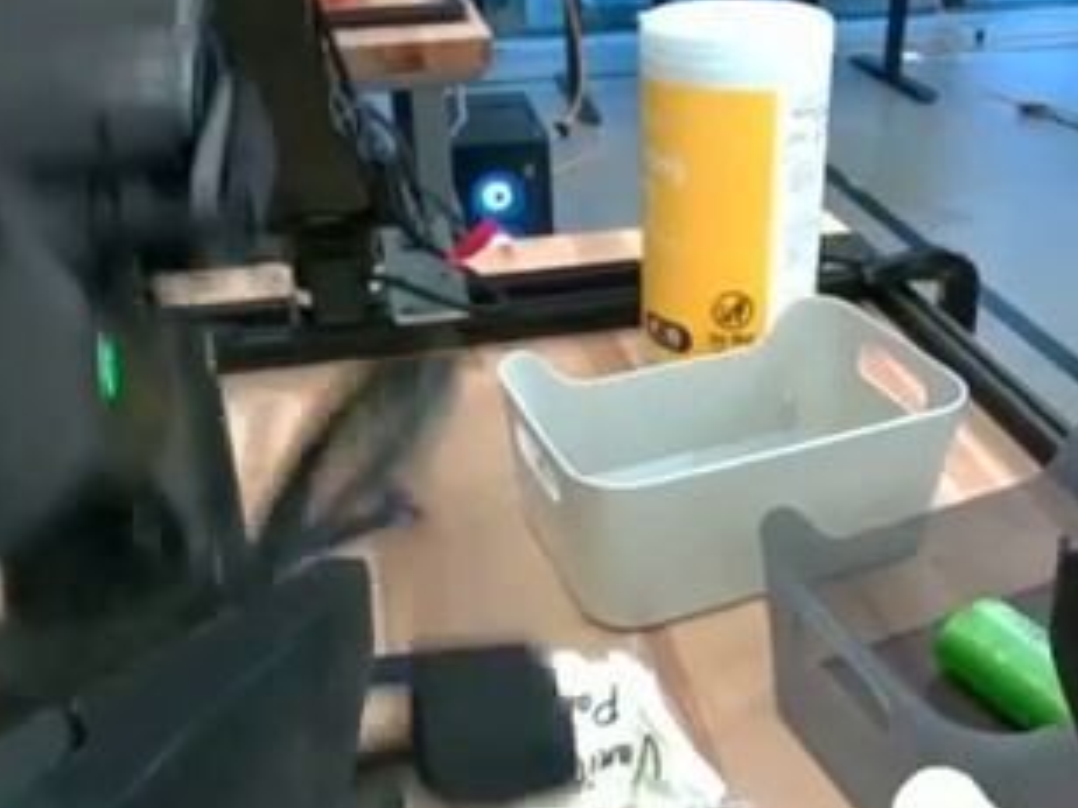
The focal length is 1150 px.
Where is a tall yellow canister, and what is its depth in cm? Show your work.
Location: (733, 50)
Edges: (645, 176), (824, 176)
Span in the image = 824 - 645 = 179 px
True span: about 10.0 cm
Depth = focal length * true span / span in the image = 1150 * 10.0 / 179 = 64.2 cm
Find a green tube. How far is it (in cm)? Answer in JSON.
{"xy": [992, 652], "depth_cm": 44.4}
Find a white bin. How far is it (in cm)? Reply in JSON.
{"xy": [841, 400], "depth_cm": 61.2}
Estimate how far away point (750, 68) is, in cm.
59.3
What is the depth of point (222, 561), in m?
0.264
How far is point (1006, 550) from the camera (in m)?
0.510
